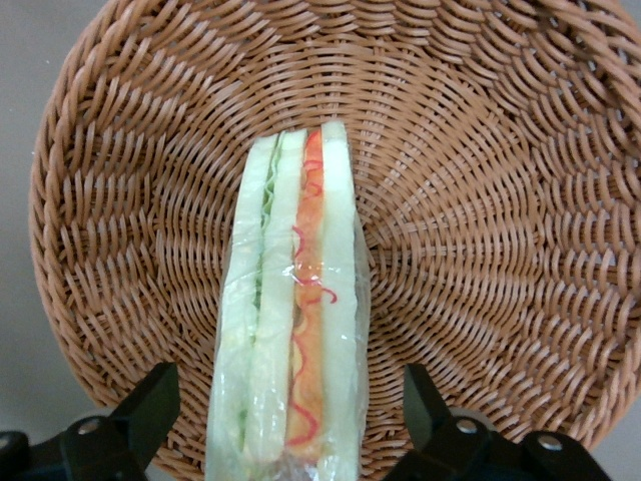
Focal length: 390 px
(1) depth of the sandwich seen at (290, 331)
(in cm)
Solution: around 13.3 centimetres
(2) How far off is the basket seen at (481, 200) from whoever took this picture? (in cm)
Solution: around 19.9 centimetres
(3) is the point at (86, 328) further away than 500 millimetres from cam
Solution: no
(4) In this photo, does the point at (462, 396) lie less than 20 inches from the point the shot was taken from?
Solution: yes
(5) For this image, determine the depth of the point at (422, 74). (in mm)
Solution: around 191 millimetres
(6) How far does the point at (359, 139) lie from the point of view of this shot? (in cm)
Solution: around 20.1 centimetres
